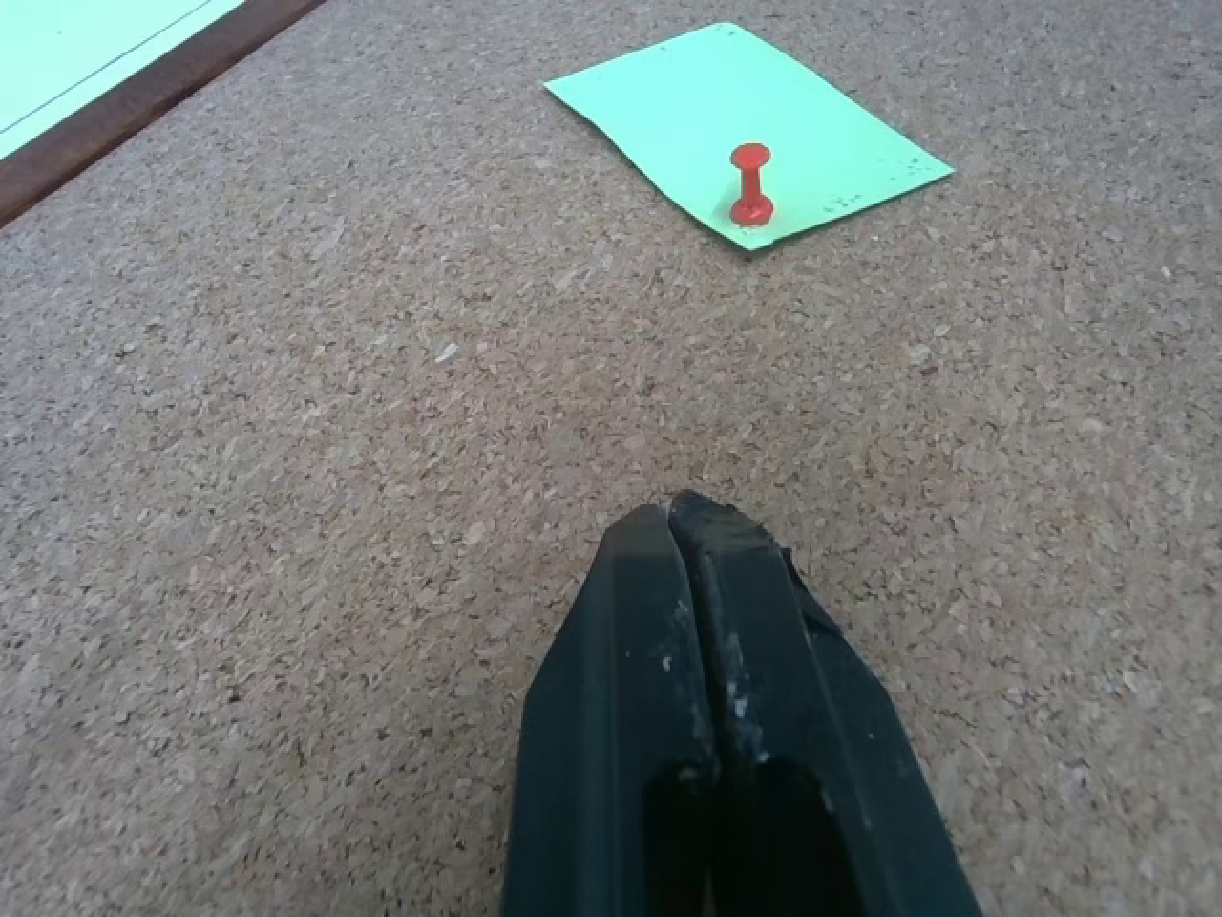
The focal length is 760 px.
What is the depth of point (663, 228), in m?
0.142
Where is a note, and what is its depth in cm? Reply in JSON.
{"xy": [802, 106], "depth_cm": 16.0}
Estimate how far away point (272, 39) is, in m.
0.196
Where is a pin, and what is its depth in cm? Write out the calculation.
Position in the image: (749, 182)
Opposite edges: (751, 144), (751, 226)
Span in pixels = 226 − 144 = 82 px
Physical span ≈ 1.4 cm
Distance = focal length × physical span / span in pixels = 760 × 1.4 / 82 = 13.0 cm
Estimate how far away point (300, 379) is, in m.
0.127
